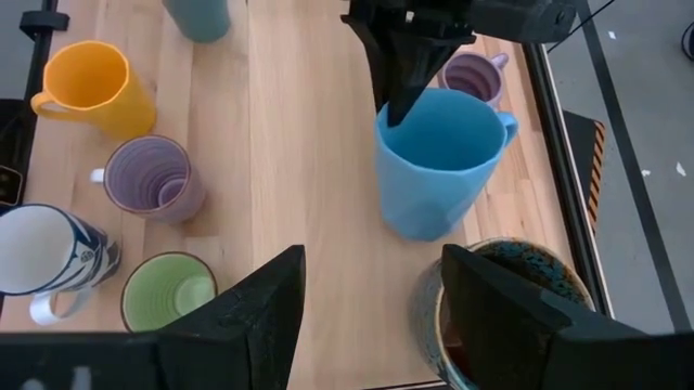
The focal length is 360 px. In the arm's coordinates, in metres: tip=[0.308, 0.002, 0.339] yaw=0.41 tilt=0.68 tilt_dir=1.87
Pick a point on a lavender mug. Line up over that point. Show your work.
Lavender mug: at (148, 177)
Going straight down, the gripper lands at: (335, 294)
Gap right in the picture ~ -0.216 m
Gap up in the picture ~ 0.136 m
Picture right, in the arm's axes = (cos(yaw), sin(yaw)) = (cos(0.41), sin(0.41)) = (0.917, 0.399)
Picture up, in the arm's axes = (-sin(yaw), cos(yaw)) = (-0.399, 0.917)
Move = gap right * picture right + gap up * picture up = -0.216 * (0.917, 0.399) + 0.136 * (-0.399, 0.917) = (-0.252, 0.039) m
New position = tip + move = (0.308, 0.002) + (-0.252, 0.039) = (0.056, 0.041) m
Length of the move = sqrt((-0.252)**2 + 0.039**2) = 0.255 m
Lined up to begin with (within 0.02 m)? 0.255 >= 0.02, so no
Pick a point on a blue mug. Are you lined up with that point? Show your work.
Blue mug: at (439, 152)
Going straight down, the gripper lands at: (335, 294)
Gap right in the picture ~ 0.081 m
Gap up in the picture ~ 0.111 m
Picture right, in the arm's axes = (cos(yaw), sin(yaw)) = (cos(0.41), sin(0.41)) = (0.917, 0.399)
Picture up, in the arm's axes = (-sin(yaw), cos(yaw)) = (-0.399, 0.917)
Move = gap right * picture right + gap up * picture up = 0.081 * (0.917, 0.399) + 0.111 * (-0.399, 0.917) = (0.030, 0.134) m
New position = tip + move = (0.308, 0.002) + (0.030, 0.134) = (0.338, 0.136) m
Length of the move = sqrt(0.030**2 + 0.134**2) = 0.137 m
Lined up (within 0.02 m)? 0.137 >= 0.02, so no
